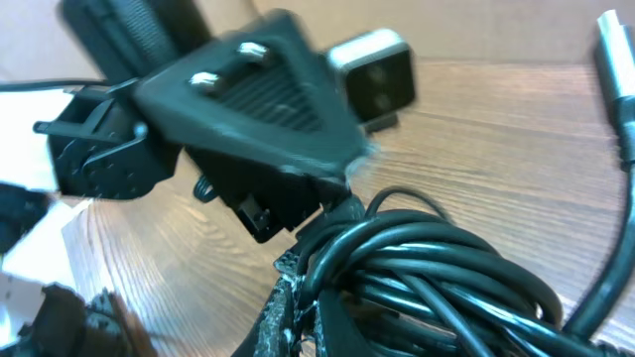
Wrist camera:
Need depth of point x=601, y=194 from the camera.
35.7 centimeters
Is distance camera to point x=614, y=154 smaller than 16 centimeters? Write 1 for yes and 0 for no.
0
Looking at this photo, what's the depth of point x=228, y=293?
47.3 centimeters
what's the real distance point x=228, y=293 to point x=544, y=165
46.3 centimeters
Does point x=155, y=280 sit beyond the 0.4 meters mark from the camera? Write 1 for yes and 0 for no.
1
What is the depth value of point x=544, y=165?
40.8 centimeters
